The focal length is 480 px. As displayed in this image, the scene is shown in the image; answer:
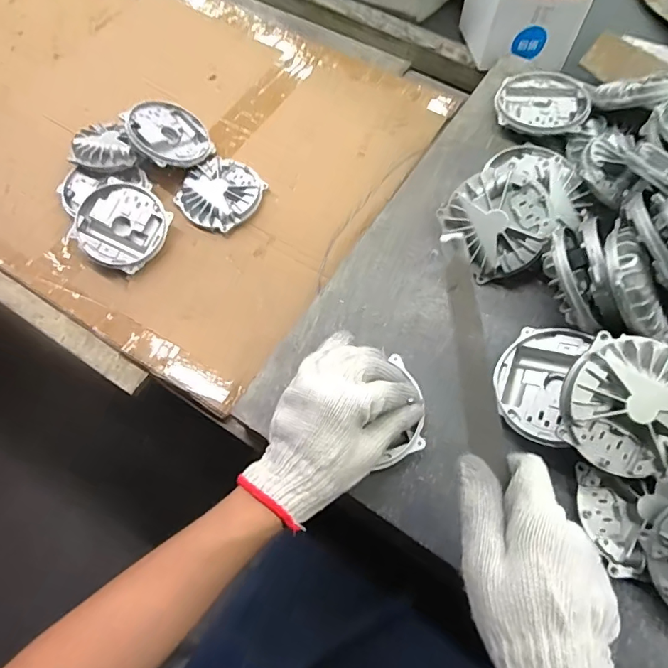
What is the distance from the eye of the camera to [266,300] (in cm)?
60.6

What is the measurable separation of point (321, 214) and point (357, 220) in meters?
0.08

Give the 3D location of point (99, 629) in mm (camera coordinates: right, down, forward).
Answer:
(-163, 206, 335)

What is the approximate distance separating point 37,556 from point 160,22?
1.23 m

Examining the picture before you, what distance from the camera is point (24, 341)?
48.31 inches

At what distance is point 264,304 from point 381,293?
162mm

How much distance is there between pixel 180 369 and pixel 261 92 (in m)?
0.47

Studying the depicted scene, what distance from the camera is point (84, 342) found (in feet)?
1.95

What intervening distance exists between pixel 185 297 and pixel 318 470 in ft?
1.08

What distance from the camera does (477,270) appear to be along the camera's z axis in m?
0.51

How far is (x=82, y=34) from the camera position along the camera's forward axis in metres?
0.82

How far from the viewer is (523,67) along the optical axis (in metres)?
0.66

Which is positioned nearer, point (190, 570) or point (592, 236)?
point (190, 570)

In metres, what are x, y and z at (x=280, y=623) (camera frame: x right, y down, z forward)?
(-0.056, 0.300, 0.496)

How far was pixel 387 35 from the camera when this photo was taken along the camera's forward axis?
2.558 ft

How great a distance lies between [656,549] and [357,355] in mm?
281

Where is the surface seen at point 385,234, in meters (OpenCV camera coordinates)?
(0.059, -0.113, 0.550)

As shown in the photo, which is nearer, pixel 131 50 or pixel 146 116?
pixel 146 116

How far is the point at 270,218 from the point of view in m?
0.65

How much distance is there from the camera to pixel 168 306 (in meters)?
0.60

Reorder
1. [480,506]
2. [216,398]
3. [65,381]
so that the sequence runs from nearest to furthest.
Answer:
[480,506] → [216,398] → [65,381]

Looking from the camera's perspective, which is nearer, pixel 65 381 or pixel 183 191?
pixel 183 191

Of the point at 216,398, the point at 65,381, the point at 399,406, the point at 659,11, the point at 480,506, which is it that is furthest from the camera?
the point at 65,381
